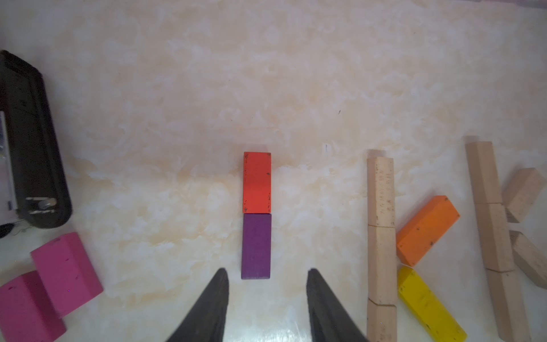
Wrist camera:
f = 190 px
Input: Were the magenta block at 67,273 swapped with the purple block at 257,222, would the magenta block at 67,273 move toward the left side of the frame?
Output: no
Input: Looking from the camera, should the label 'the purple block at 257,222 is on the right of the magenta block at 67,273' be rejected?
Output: no
